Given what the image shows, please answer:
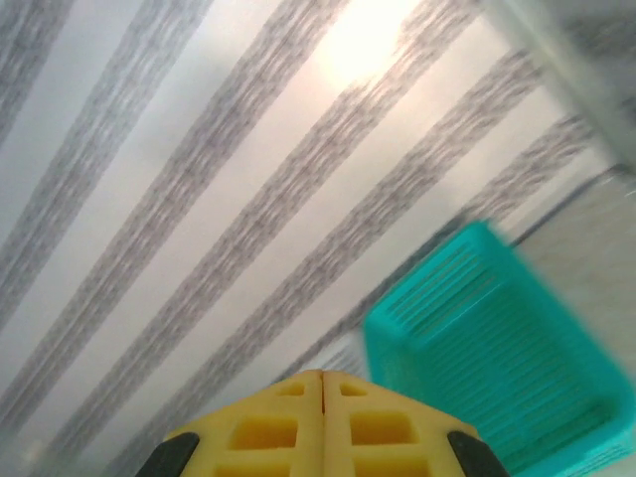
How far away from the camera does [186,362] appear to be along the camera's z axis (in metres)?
0.770

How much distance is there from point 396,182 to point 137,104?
0.397m

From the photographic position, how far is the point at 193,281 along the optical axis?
0.688 meters

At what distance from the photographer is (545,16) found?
476 mm

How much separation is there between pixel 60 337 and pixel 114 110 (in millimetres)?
456

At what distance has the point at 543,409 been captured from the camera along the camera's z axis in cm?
44.0

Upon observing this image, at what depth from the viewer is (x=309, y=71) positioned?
1.758 feet

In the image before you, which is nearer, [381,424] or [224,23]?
[381,424]

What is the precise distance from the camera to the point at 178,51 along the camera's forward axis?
20.56 inches

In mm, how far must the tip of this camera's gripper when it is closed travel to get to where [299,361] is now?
710

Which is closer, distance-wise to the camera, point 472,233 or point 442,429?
point 442,429

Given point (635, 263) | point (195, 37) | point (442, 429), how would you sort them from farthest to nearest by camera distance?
point (195, 37) → point (635, 263) → point (442, 429)

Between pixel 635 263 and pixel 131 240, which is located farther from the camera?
pixel 131 240

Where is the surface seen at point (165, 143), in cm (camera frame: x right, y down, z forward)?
(-22.7, -14.7, 57.9)

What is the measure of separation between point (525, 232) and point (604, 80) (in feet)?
0.807

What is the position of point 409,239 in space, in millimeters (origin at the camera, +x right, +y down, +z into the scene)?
(154, -5, 658)

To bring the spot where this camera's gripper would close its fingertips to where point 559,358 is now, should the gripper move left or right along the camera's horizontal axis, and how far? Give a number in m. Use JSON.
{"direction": "right", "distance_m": 0.287}

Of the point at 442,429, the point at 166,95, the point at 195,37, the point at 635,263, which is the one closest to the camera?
the point at 442,429

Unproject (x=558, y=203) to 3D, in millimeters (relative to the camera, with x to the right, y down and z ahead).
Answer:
(392, -64, 631)

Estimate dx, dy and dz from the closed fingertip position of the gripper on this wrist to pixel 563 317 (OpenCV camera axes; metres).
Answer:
(0.239, 0.038, 0.285)

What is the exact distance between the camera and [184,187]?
2.000ft

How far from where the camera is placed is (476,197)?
625 millimetres

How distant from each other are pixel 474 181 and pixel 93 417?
897mm

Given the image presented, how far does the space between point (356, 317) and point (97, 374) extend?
531 millimetres

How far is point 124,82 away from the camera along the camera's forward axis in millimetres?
539

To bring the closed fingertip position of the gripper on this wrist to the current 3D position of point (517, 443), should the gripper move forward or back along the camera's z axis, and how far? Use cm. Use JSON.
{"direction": "forward", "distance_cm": 34.7}

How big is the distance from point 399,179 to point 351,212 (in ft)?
0.302
